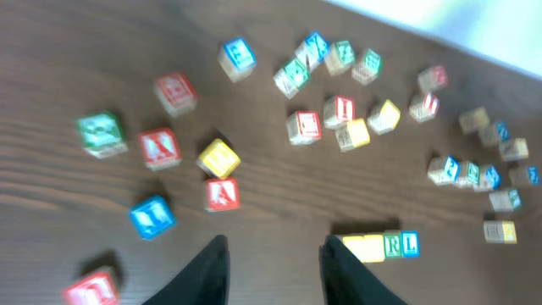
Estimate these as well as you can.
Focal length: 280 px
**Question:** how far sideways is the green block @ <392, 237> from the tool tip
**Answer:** right by 0.152 metres

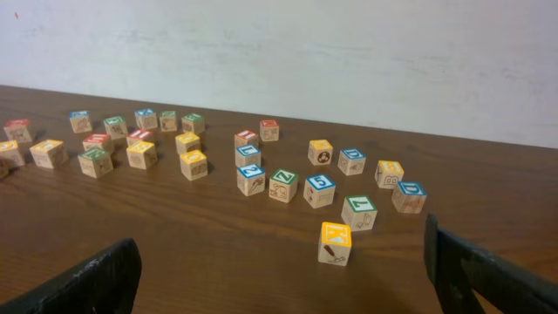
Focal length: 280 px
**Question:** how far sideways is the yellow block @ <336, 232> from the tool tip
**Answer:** right by 0.061 metres

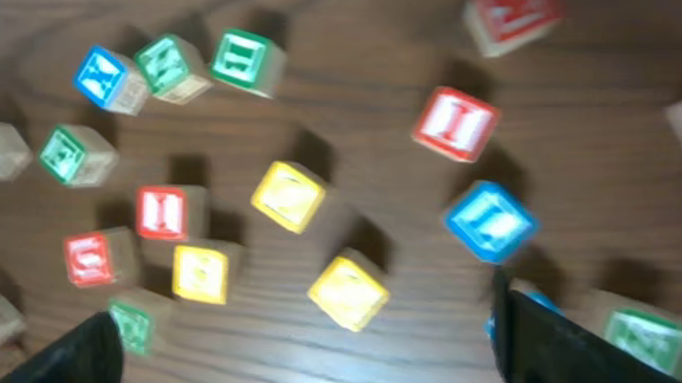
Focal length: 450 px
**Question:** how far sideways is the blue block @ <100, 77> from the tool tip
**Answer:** left by 0.123 metres

